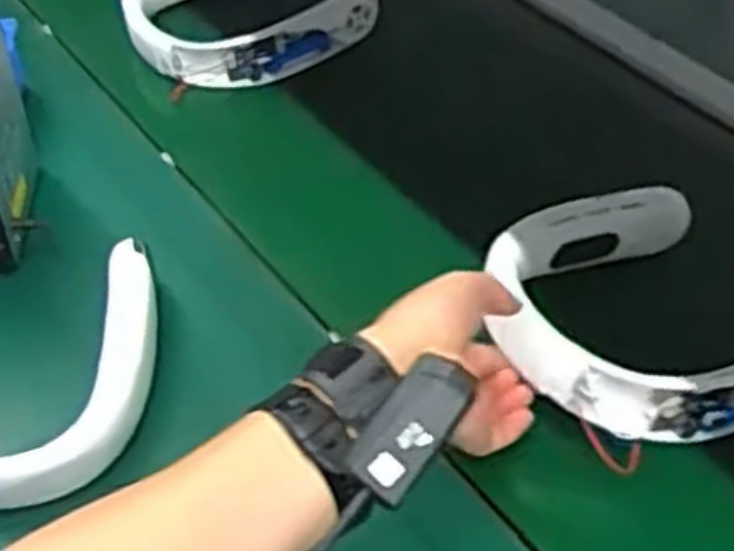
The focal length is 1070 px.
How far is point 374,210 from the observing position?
1.021 m

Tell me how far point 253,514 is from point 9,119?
445 millimetres

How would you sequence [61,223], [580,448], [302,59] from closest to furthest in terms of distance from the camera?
[580,448] < [61,223] < [302,59]

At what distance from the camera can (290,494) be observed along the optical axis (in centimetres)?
49.0

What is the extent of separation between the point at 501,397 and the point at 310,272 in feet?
1.227

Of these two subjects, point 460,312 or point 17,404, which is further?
point 17,404

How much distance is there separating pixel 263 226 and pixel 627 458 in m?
0.491

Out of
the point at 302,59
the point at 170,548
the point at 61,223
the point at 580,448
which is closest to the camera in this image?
the point at 170,548

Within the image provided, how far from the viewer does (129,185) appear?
876 mm

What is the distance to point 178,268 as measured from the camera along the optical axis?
31.90 inches

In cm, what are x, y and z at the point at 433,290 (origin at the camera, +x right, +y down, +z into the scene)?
(3.6, 0.8, 59.1)

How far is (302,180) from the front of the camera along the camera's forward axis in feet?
3.389

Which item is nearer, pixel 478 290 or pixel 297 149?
pixel 478 290

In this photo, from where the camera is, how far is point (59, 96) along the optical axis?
3.128 feet

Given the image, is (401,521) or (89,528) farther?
(401,521)

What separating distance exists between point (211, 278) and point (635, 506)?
341 millimetres

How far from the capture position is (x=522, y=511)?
0.659 m

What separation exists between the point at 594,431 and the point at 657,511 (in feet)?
0.196

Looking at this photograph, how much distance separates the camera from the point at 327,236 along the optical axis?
3.361 feet

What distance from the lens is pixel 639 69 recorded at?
104.7 cm

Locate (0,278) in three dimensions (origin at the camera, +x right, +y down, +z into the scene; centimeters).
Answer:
(-28.2, 0.2, 80.6)

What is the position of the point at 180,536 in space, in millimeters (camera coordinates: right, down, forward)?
(-84, 118, 476)

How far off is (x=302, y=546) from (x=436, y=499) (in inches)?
7.14
